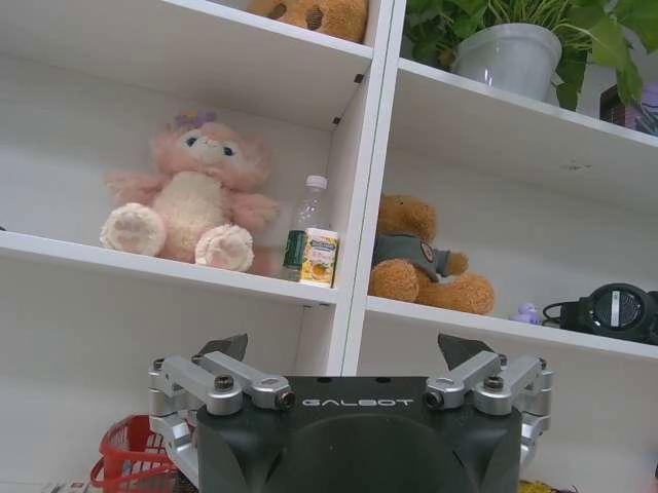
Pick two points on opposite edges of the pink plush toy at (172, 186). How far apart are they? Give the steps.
True size: about 23.7 cm
Edges: (111, 176), (277, 205)
Apparent size = sqrt((277 - 111)^2 + (205 - 176)^2) = 169 px
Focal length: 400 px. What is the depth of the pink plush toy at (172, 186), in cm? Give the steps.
Distance = focal length * true size / apparent size = 400 * 23.7 / 169 = 56.1 cm
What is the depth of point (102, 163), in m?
0.685
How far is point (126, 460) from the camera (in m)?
0.470
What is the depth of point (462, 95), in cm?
60.2
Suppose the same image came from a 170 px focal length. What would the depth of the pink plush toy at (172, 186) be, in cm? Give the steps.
Distance = focal length * true size / apparent size = 170 * 23.7 / 169 = 23.8 cm
